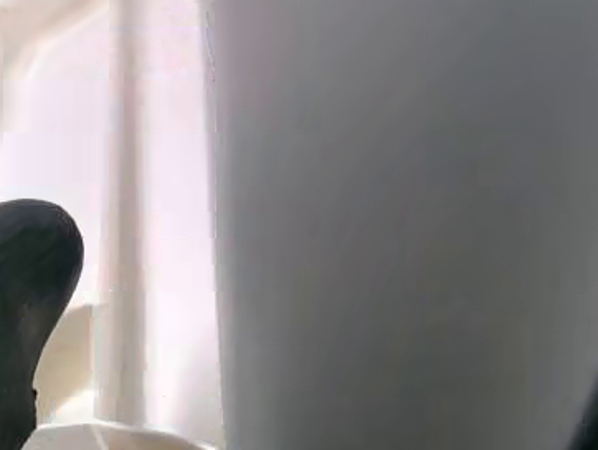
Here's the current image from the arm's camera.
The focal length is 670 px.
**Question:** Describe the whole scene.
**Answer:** A plain grey surface fills most of the right side of the view, and a bright, pale area with a vertical strip or fold runs down the left. A dark, rounded shape pokes in at the left edge, and a bit of something dark shows in the lower right corner. The image is soft and blurry, with strong light on the left.

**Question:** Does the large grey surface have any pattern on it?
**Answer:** No, it looks plain and smooth, with only soft shading.

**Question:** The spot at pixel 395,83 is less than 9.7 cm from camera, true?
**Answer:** Yep

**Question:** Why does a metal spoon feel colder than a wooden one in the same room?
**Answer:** Metal conducts heat away from your hand faster than wood does.

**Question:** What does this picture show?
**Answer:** It shows a blurry close view of a large plain grey surface beside a brightly lit whitish area, with dark shapes at the edges.

